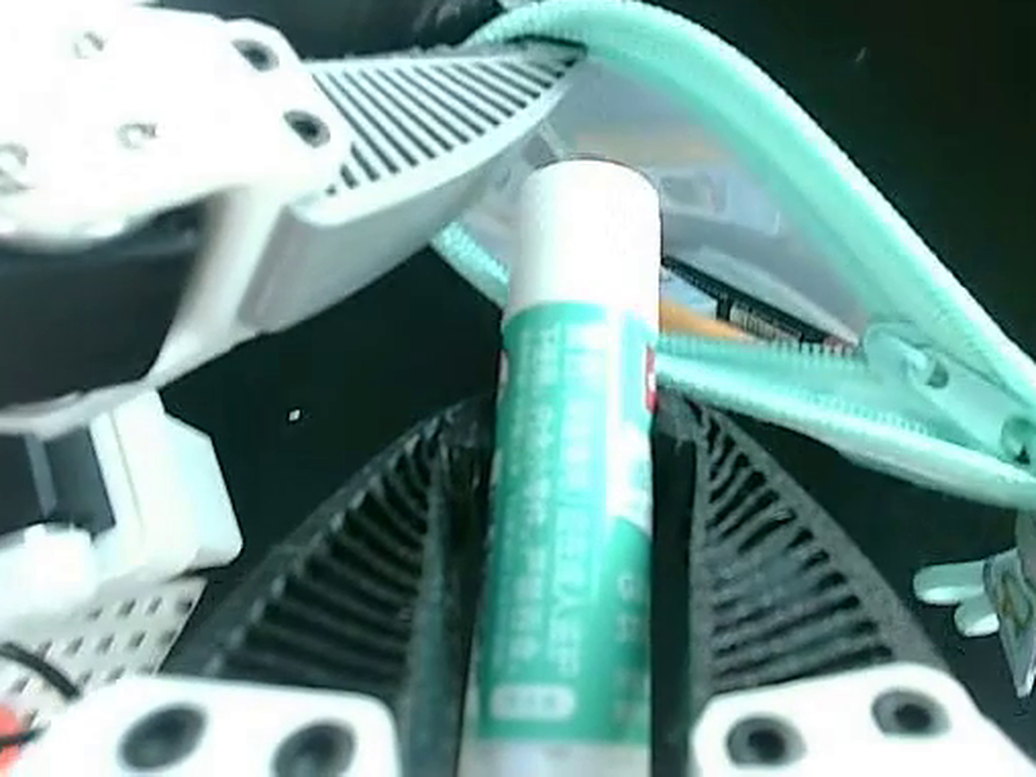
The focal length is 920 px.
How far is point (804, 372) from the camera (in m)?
0.20
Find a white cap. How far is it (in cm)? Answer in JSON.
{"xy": [590, 215], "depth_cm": 13.1}
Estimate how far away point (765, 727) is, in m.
0.07
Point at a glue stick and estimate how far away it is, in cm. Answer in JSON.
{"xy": [557, 706], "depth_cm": 10.1}
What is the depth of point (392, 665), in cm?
8.6
